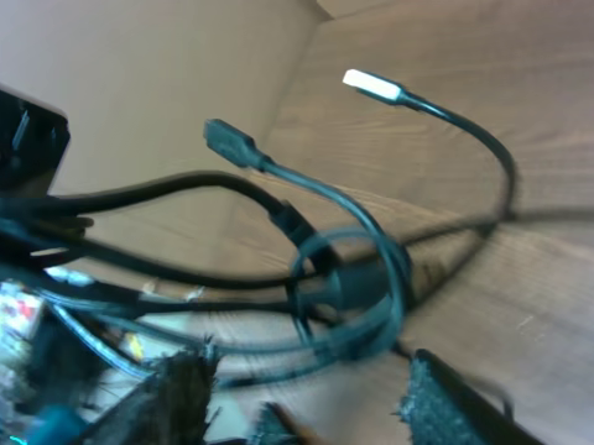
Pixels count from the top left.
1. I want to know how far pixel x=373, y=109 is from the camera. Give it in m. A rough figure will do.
0.70 m
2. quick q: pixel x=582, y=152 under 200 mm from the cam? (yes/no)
no
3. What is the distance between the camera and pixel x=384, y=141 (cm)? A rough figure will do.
65 cm
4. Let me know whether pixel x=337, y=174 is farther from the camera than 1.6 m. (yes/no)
no
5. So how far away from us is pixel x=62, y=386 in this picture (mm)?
3356 mm
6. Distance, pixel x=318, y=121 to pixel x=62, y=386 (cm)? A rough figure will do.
356 cm
